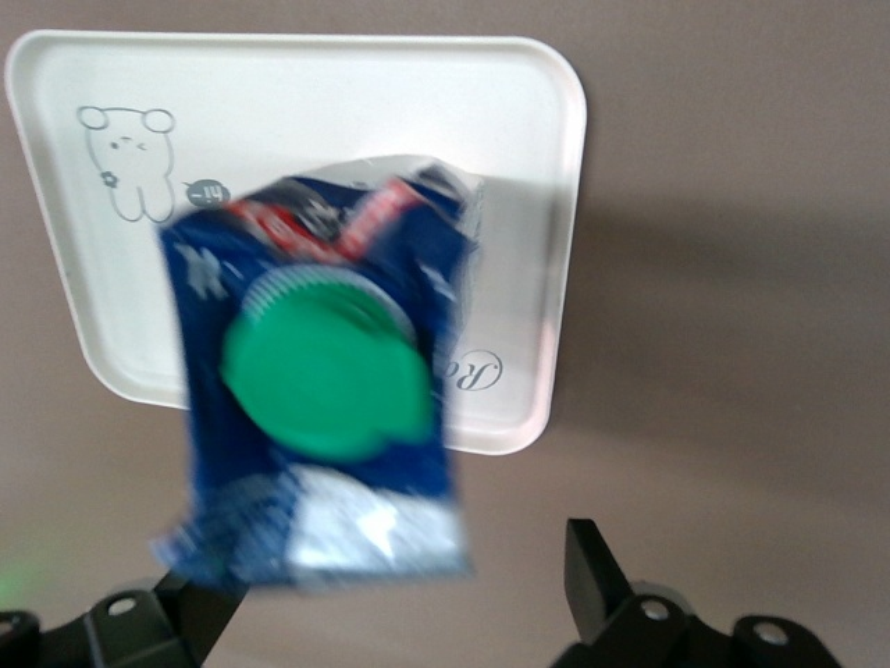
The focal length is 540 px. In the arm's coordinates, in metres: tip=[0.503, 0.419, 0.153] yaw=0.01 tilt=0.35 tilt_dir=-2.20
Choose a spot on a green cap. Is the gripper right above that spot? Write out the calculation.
Green cap: at (323, 365)
Going straight down, the gripper lands at: (482, 343)
Error right in the picture ≈ -0.009 m
Error up in the picture ≈ 0.069 m (measured in the arm's xy plane; from this camera angle, the point appears below the landing spot)
Picture right, in the arm's axes = (cos(yaw), sin(yaw)) = (cos(0.01), sin(0.01)) = (1.000, 0.010)
Picture up, in the arm's axes = (-sin(yaw), cos(yaw)) = (-0.010, 1.000)
Move = error right * picture right + error up * picture up = -0.009 * (1.000, 0.010) + 0.069 * (-0.010, 1.000) = (-0.010, 0.069) m
Target = tip + move = (0.503, 0.419) + (-0.010, 0.069) = (0.493, 0.488) m
Length of the move = sqrt((-0.010)^2 + 0.069^2) = 0.070 m
Lined up (within 0.02 m)? 0.070 >= 0.02, so no
